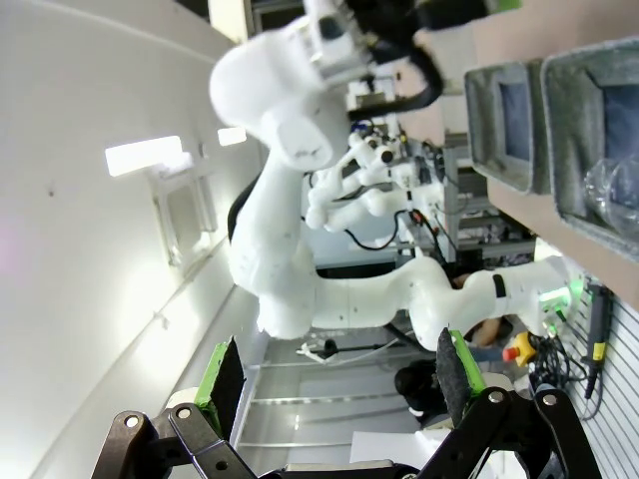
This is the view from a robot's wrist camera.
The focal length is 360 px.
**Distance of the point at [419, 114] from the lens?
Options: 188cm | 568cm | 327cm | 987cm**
188cm

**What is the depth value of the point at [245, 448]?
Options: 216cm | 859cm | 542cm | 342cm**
342cm

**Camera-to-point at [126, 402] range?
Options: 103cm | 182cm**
182cm

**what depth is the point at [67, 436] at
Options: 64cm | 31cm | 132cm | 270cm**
132cm

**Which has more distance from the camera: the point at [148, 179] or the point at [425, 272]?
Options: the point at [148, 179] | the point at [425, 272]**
the point at [148, 179]

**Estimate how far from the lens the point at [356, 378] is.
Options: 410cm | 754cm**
410cm

